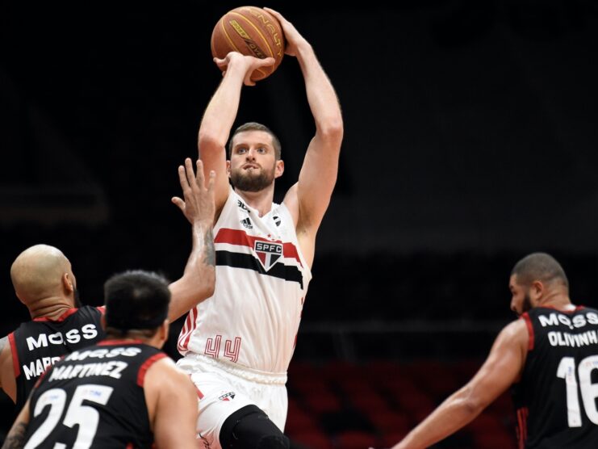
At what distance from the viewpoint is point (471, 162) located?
39.4 m

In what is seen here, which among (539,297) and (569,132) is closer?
(539,297)

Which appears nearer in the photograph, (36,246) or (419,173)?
(36,246)

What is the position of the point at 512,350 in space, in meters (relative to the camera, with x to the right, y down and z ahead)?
(1.25, 0.74, 11.62)

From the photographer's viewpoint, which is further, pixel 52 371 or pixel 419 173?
pixel 419 173

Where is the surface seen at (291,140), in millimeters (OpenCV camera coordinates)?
(-144, -1675, 39439)

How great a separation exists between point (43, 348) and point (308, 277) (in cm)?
189

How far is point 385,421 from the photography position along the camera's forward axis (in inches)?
923

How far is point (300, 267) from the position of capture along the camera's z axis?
1084 cm

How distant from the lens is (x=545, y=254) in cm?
1243

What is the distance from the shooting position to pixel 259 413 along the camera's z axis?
387 inches

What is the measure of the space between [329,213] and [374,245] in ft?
3.58

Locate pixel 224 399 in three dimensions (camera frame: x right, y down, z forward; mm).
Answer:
(-369, 869, 9879)

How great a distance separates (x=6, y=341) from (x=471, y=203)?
28.5 meters

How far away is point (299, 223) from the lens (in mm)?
11376

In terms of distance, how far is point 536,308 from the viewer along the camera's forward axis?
11998 millimetres

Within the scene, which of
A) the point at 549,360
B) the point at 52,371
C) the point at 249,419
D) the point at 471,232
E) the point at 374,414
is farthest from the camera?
the point at 471,232

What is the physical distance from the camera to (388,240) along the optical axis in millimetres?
37183

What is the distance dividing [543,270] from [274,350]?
231 cm

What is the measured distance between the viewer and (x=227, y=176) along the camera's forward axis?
1074 cm

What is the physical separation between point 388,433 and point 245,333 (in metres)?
12.6

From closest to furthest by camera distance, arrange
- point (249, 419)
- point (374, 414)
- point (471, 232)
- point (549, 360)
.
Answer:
point (249, 419) < point (549, 360) < point (374, 414) < point (471, 232)

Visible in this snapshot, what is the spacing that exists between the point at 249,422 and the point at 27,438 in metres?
2.30
